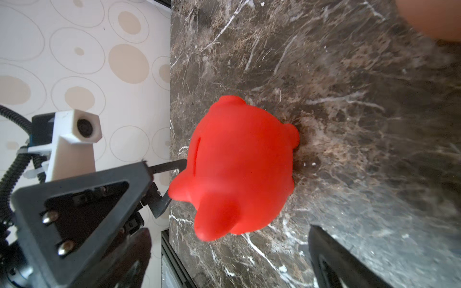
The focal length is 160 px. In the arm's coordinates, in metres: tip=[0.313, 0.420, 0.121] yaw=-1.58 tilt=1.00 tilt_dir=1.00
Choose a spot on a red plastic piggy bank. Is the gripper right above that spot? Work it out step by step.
Red plastic piggy bank: pixel (236, 182)
Going straight down, the gripper lands at: (316, 199)
Gap right in the image ≈ -0.017 m
Gap up in the image ≈ 0.024 m
Image right, in the arm's axes = (cos(yaw), sin(yaw)) = (cos(-1.58), sin(-1.58)) = (-0.009, -1.000)
Image up, in the arm's axes = (-sin(yaw), cos(yaw)) = (1.000, -0.009)
Move = gap right × image right + gap up × image up = -0.017 × (-0.009, -1.000) + 0.024 × (1.000, -0.009) = (0.024, 0.017) m
Target = tip + move = (0.313, 0.420) + (0.024, 0.017) = (0.337, 0.437) m
Distance to move = √(0.024² + 0.017²) = 0.029 m
Lined up (within 0.02 m)? 0.029 ≥ 0.02, so no
